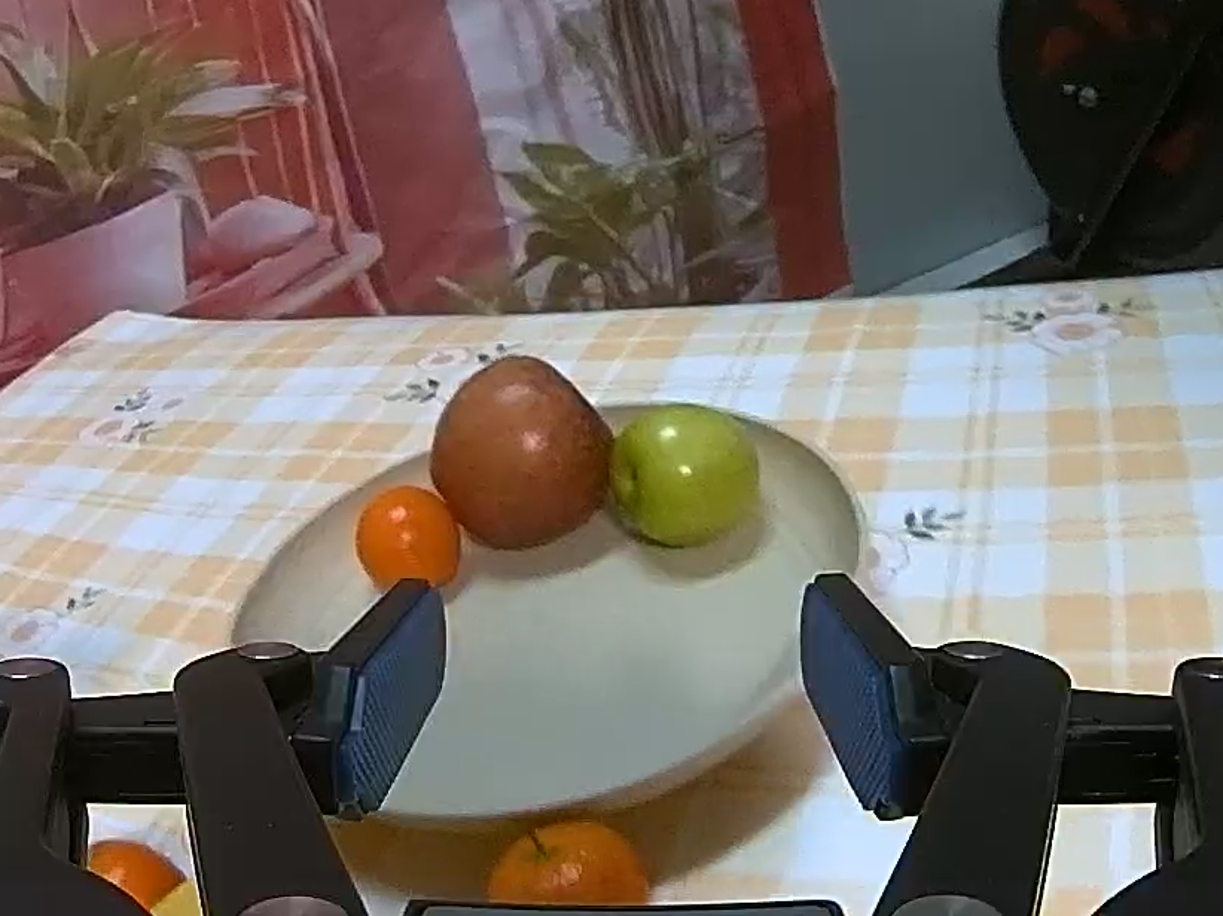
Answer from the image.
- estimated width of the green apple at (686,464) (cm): 4.6
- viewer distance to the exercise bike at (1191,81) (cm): 115.5
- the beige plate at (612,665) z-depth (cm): 31.6
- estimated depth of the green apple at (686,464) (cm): 34.0
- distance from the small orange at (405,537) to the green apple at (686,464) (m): 0.094
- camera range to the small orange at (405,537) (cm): 35.3
